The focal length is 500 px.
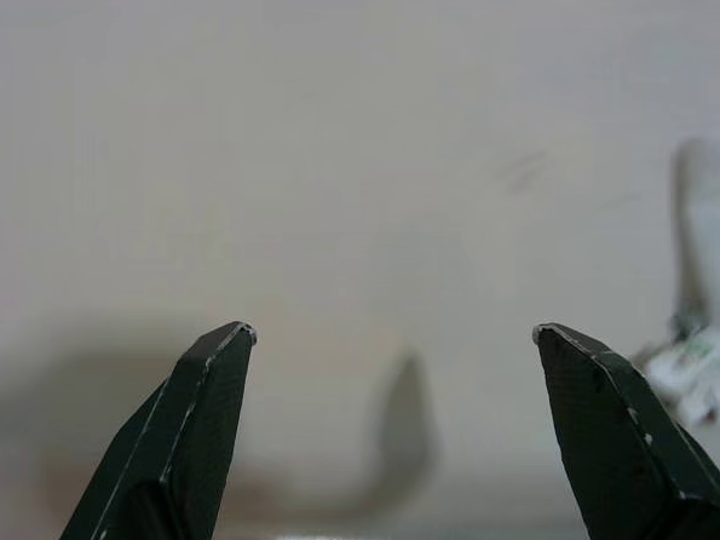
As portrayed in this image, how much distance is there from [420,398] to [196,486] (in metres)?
0.100

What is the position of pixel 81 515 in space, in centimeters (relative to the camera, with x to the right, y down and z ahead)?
(-3.5, 3.1, 6.1)

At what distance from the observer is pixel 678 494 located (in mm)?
63

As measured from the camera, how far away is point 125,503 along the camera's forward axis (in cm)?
6.3

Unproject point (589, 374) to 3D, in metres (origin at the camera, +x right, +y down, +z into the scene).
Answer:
(0.041, 0.019, 0.086)

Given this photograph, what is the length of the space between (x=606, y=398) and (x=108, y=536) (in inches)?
2.97

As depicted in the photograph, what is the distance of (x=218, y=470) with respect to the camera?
8.4 centimetres

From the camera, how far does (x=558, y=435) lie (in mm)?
96

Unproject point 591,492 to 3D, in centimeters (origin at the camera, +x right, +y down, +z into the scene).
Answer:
(3.9, 3.8, 8.1)

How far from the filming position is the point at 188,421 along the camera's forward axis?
7.3 centimetres

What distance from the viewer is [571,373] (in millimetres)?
93

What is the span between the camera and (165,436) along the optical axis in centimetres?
7.0

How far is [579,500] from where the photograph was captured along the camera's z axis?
8.5cm

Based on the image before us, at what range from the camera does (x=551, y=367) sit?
0.103 metres
